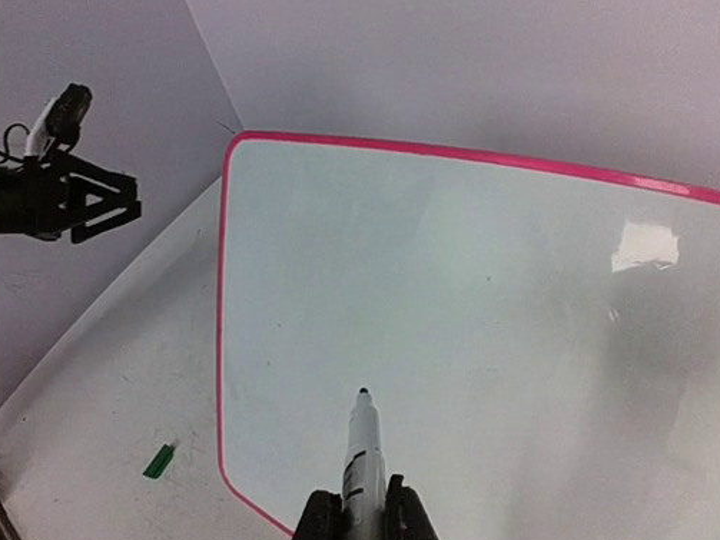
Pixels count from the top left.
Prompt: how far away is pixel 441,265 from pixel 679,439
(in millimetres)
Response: 141

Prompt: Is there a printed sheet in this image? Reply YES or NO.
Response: NO

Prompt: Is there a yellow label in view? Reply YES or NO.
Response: NO

